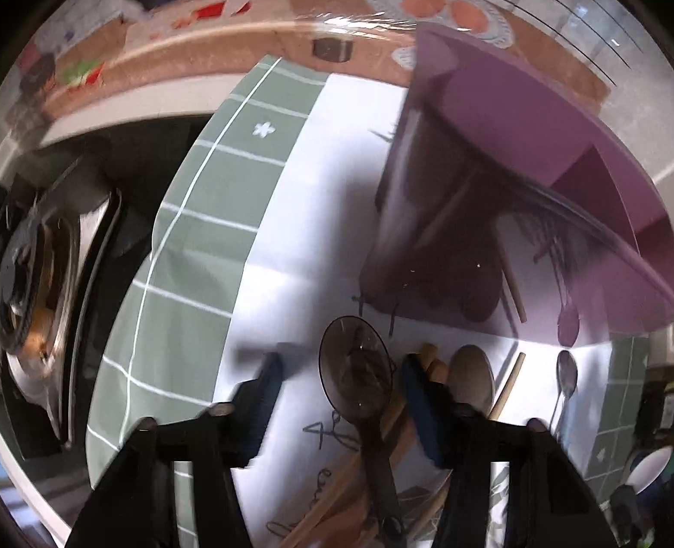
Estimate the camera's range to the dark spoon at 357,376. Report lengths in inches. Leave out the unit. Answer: 4.9
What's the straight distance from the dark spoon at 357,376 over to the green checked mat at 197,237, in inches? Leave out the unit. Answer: 4.4
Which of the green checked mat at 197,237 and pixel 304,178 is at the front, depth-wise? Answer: green checked mat at 197,237
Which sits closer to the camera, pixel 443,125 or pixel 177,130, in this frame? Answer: pixel 443,125
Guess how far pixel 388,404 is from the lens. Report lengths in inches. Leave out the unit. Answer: 4.7
